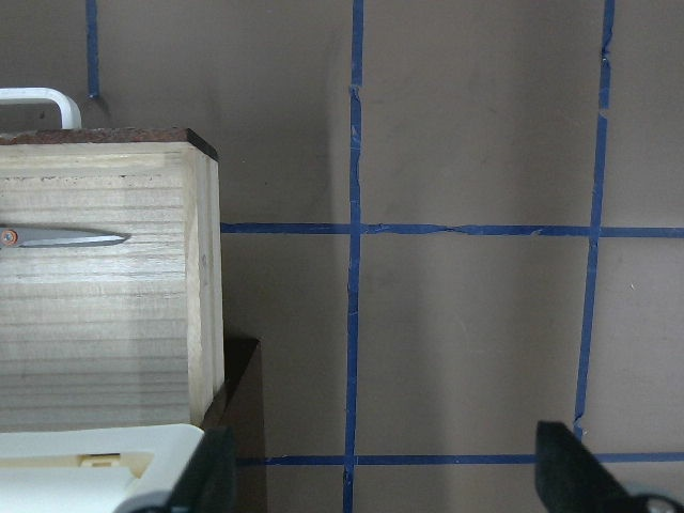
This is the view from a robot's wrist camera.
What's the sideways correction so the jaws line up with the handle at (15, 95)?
Close to 23.2 centimeters to the left.

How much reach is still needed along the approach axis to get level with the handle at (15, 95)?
The handle at (15, 95): 18.2 centimeters.

